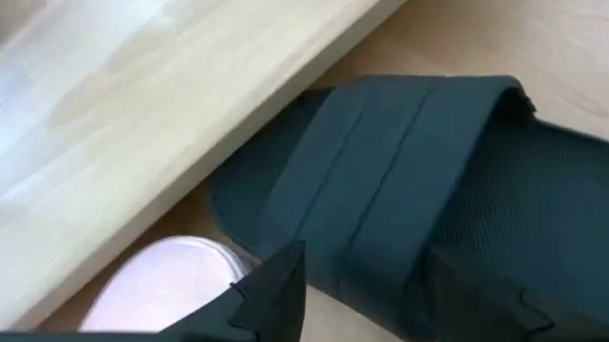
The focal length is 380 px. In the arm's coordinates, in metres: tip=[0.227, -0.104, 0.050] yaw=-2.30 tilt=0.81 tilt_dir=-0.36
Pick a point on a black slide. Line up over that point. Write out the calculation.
Black slide: pixel (534, 199)
Spot straight below the gripper: (367, 257)
Offset right in the picture ≈ 0.055 m
Offset up in the picture ≈ 0.024 m
Picture right, in the arm's axes = (cos(yaw), sin(yaw)) = (cos(-2.30), sin(-2.30)) = (-0.666, -0.746)
Picture up, in the arm's axes = (-sin(yaw), cos(yaw)) = (0.746, -0.666)
Move = offset right × picture right + offset up × picture up = 0.055 × (-0.666, -0.746) + 0.024 × (0.746, -0.666) = (-0.019, -0.057) m
Goal = tip + move = (0.227, -0.104) + (-0.019, -0.057) = (0.208, -0.161) m
Length of the move = √((-0.019)² + (-0.057)²) = 0.060 m
Lined up to begin with (within 0.02 m)? 0.060 ≥ 0.02, so no
